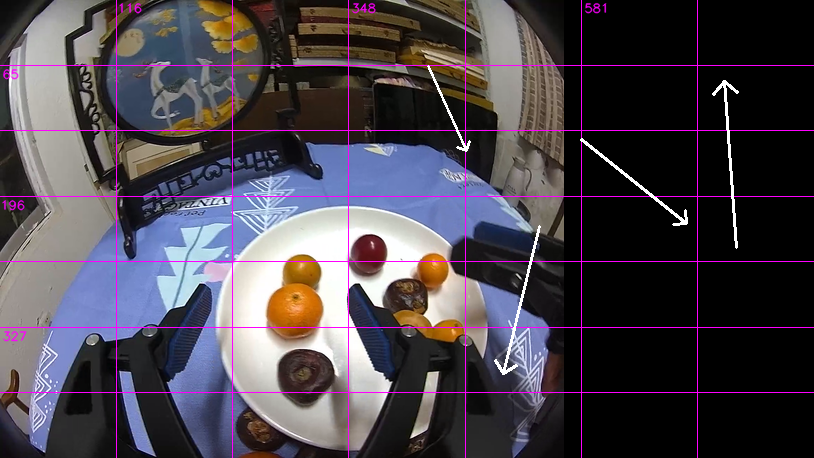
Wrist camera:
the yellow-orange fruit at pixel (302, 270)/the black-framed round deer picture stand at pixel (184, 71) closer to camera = the yellow-orange fruit
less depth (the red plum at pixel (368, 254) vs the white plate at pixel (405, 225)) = the red plum
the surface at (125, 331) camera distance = 7.4 inches
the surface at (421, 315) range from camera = 5.4 inches
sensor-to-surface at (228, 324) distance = 6.5 inches
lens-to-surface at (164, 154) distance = 41.6 inches
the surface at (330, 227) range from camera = 10.3 inches
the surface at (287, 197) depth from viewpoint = 14.6 inches
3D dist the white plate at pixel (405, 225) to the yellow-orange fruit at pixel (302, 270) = 5.8 inches
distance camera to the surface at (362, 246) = 8.0 inches
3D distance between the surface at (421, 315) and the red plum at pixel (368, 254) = 3.2 inches
